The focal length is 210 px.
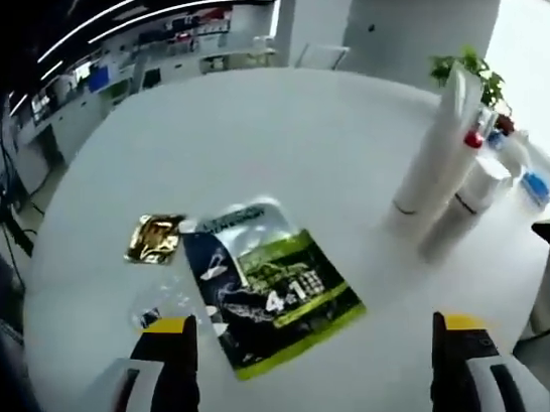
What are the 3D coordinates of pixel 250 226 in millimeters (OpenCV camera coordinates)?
(-26, 20, 219)

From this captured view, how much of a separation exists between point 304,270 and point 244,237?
0.223 feet

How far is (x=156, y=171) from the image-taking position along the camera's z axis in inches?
11.44

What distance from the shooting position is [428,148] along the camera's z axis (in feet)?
0.46

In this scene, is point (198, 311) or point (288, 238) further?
point (288, 238)

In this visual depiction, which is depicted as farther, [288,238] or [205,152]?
[205,152]

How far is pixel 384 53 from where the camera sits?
1951mm

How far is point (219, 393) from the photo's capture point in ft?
0.36

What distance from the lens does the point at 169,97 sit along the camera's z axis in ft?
1.91

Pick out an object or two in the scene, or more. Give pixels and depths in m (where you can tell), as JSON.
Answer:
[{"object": "white tube", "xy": [430, 149], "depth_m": 0.139}, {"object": "potted plant", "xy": [470, 66]}, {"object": "clear plastic wrapper", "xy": [161, 305]}, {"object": "gold sachet", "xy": [155, 238], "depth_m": 0.208}, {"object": "green sachet", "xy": [267, 285], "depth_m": 0.172}]

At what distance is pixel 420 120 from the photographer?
521 mm

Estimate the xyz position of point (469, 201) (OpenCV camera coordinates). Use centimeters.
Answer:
(16.5, -0.8, 12.6)

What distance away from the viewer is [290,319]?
0.15 meters

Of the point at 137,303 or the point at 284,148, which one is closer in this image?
the point at 137,303

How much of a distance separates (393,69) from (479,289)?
287.7cm

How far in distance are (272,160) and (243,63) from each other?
14.163 feet

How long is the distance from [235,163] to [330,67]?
127.6 cm

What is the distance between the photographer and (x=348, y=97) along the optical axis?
0.57m
